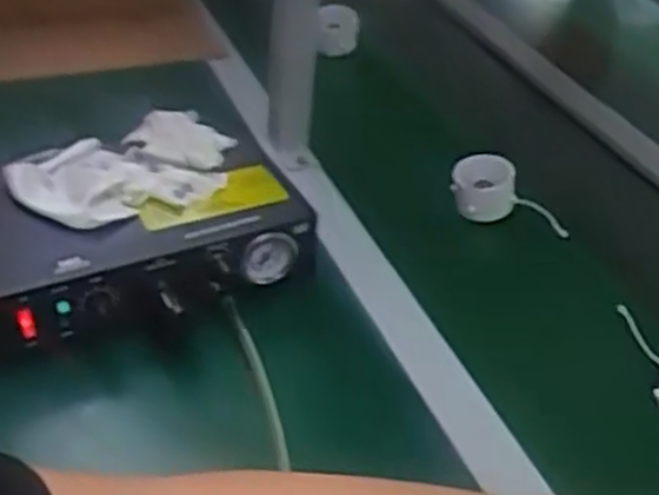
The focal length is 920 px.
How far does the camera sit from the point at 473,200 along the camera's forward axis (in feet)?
2.600

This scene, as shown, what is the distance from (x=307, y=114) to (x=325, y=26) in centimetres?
11.7

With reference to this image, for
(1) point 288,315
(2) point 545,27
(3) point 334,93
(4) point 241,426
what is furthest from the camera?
(2) point 545,27

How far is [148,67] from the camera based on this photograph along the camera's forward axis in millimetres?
1032

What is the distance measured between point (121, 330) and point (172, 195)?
11.4 cm

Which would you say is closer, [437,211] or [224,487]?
[224,487]

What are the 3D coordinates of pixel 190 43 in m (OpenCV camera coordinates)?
(-0.161, -0.236, 1.062)

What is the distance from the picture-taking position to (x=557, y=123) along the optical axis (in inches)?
41.71

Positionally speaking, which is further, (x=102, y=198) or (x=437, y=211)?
(x=437, y=211)

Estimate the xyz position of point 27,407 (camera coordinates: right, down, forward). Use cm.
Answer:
(-20.4, 10.8, 62.3)

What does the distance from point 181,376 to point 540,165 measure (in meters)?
0.635

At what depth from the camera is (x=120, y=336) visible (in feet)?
2.044

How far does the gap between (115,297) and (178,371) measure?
6.5 cm

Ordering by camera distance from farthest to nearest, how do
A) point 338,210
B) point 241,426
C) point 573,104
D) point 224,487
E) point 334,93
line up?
1. point 334,93
2. point 573,104
3. point 338,210
4. point 241,426
5. point 224,487

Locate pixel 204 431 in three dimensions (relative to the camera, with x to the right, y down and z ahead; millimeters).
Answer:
(-85, 124, 621)

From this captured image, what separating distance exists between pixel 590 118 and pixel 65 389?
0.604 meters

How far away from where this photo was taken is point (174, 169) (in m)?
0.704

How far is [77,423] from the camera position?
62.5cm

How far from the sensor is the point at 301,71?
111.5 centimetres

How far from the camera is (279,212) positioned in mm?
678

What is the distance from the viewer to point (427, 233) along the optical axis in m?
0.886

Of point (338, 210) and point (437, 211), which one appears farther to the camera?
point (437, 211)

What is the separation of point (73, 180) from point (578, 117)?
1.845ft
